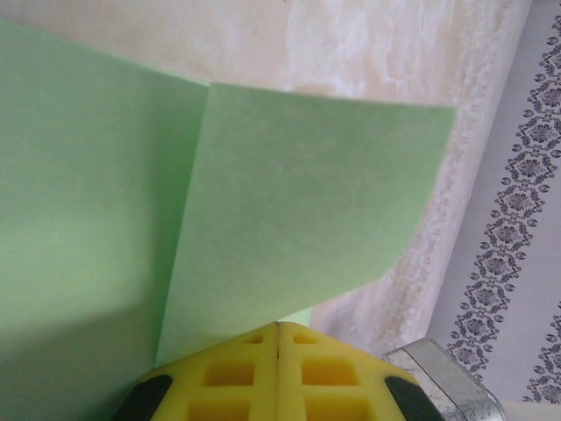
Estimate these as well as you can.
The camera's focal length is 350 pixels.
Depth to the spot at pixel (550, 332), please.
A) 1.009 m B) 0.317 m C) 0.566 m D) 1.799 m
C
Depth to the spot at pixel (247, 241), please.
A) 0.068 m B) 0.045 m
A
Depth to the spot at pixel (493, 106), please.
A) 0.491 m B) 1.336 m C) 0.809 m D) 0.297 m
A
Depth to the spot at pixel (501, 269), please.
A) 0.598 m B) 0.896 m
A
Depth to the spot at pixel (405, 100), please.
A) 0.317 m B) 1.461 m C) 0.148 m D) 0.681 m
C
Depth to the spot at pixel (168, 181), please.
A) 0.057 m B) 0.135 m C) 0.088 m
A
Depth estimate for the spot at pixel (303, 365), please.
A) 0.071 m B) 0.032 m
A
